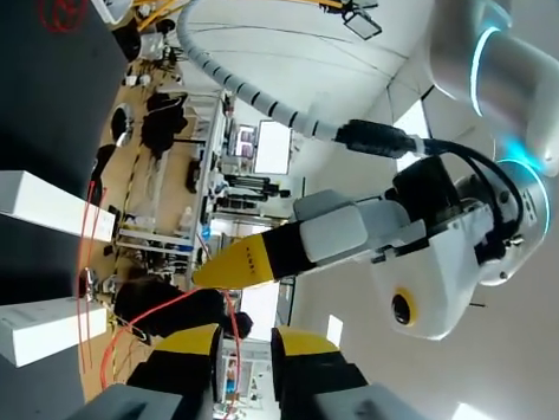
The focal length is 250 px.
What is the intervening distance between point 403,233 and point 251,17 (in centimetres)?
255.3

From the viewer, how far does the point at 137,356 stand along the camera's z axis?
2.169 meters

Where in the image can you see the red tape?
[235, 330]

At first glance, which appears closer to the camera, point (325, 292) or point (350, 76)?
point (350, 76)

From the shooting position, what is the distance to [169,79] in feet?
7.903

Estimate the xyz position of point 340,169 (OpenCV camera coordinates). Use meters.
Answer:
(1.151, -0.745, 4.507)

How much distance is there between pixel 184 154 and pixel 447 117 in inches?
137.05

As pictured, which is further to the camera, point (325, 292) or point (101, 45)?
point (325, 292)

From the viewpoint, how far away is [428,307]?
0.116 meters

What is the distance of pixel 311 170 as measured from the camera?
6197 mm

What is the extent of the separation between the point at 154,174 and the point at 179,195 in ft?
3.476

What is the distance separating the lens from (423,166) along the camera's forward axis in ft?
0.485

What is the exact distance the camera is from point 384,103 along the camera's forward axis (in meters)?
2.807

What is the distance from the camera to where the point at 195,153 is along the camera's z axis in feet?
13.688

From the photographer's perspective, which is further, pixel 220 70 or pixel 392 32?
pixel 392 32

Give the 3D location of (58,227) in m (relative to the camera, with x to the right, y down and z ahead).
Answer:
(-0.343, 0.024, 0.276)

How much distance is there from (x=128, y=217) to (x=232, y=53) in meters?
2.084

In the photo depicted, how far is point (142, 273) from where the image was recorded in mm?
2360
